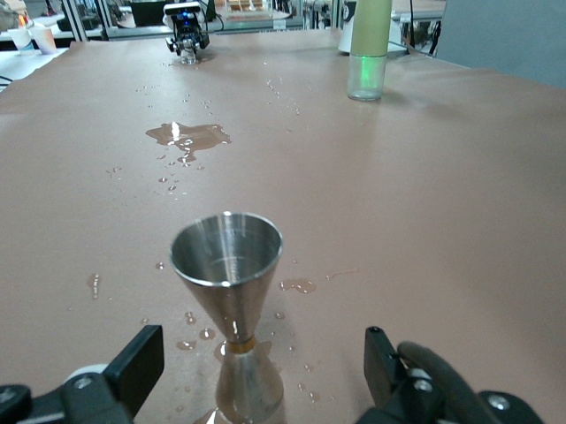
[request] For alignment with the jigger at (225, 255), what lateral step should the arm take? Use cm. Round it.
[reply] Left by 2 cm
